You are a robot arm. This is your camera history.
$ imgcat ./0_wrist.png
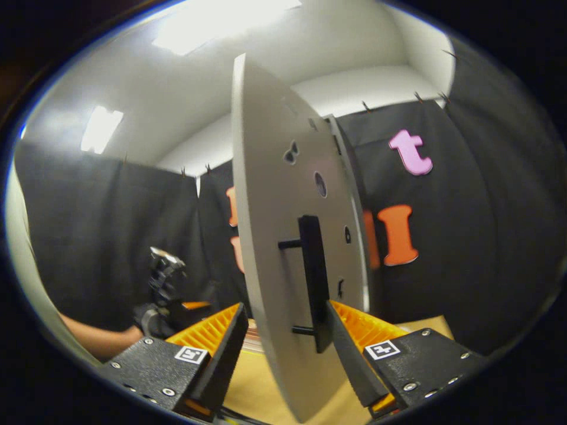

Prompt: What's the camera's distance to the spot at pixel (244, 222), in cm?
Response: 13.1 centimeters

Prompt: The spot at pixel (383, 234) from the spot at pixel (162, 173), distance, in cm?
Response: 124.3 centimeters

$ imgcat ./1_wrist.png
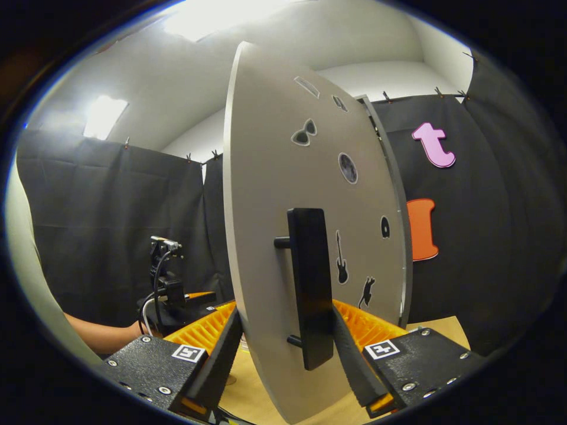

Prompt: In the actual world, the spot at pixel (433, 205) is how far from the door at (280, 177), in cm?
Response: 76.5 centimeters

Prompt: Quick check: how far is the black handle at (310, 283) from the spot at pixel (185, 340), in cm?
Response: 8.7 centimeters

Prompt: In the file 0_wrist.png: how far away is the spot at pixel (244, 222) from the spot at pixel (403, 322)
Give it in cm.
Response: 92.7 centimeters

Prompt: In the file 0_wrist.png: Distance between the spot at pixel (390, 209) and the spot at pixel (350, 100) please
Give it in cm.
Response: 79.6 centimeters

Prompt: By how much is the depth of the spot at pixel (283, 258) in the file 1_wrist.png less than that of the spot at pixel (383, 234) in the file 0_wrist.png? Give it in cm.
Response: 59.3 centimeters

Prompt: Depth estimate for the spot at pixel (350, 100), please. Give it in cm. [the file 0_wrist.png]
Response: 92.3 centimeters

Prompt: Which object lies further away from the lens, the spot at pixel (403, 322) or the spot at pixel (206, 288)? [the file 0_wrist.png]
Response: the spot at pixel (206, 288)

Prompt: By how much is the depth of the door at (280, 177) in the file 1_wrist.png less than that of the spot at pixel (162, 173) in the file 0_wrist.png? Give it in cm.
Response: 80.9 centimeters

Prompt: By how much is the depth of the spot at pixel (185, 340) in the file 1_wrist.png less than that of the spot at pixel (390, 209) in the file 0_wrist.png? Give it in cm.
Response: 65.1 centimeters

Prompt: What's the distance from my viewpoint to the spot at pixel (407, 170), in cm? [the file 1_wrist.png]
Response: 67.1 centimeters

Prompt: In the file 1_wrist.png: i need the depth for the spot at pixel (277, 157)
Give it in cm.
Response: 15.1 centimeters

